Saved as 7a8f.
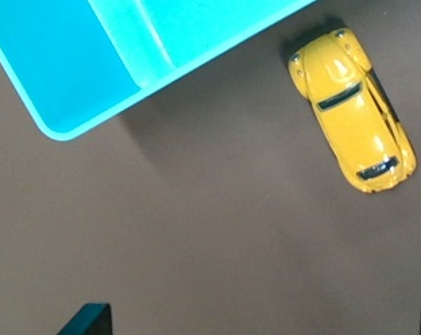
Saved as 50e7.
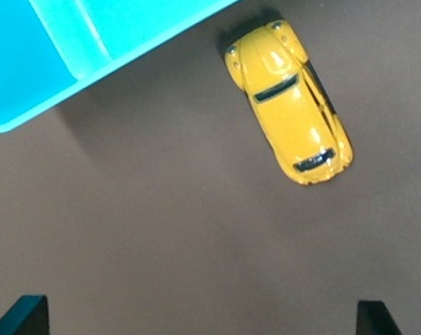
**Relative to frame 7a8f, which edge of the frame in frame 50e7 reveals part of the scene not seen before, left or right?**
right

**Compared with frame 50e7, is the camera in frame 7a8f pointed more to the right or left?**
left

